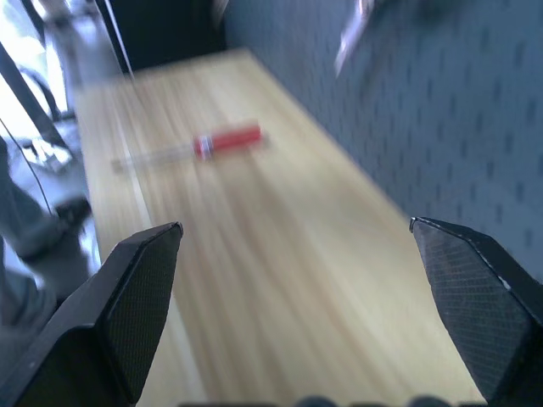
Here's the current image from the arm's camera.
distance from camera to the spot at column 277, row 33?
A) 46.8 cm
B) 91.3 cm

A)

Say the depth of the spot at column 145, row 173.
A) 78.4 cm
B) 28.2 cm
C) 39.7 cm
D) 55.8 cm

C)

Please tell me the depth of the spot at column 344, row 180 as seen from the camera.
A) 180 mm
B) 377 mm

B)

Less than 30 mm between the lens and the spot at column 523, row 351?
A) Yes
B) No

B)

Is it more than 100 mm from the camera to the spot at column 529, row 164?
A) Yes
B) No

A)

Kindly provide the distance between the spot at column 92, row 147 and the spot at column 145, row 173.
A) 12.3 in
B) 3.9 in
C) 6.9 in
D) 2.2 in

B)

